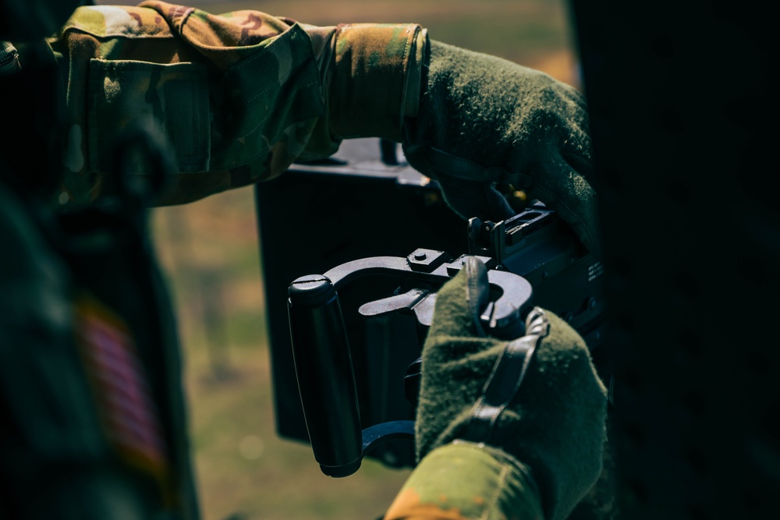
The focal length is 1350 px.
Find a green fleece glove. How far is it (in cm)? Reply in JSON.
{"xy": [503, 139], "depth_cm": 83.0}
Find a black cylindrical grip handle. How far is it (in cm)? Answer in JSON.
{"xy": [325, 375], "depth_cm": 72.5}
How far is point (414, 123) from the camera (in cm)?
87.0
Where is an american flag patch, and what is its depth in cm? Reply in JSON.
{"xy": [121, 388], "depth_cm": 53.1}
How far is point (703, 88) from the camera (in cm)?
52.9
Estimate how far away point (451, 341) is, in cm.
60.6
